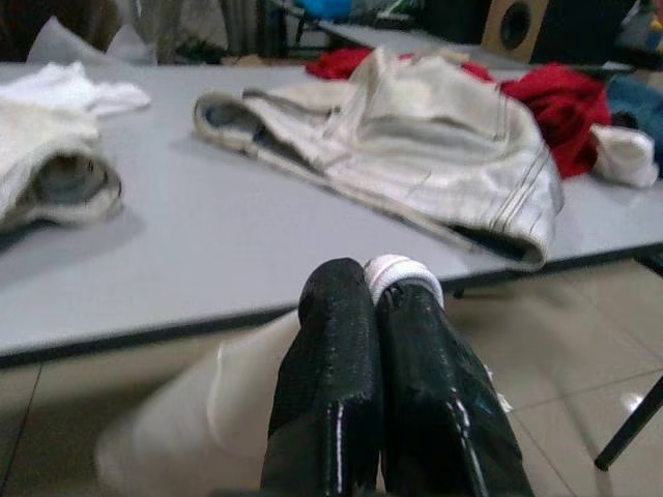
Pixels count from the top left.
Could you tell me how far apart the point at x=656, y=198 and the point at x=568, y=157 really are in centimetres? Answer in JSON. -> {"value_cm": 10.3}
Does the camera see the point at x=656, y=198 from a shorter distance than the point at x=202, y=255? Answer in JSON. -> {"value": false}
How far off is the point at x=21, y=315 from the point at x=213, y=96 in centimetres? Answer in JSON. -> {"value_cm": 30.9}
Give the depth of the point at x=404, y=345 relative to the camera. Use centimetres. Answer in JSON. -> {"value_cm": 6.6}
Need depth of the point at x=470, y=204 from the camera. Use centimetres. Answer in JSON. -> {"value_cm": 34.9}
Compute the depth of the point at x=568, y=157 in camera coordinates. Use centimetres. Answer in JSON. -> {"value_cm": 47.0}
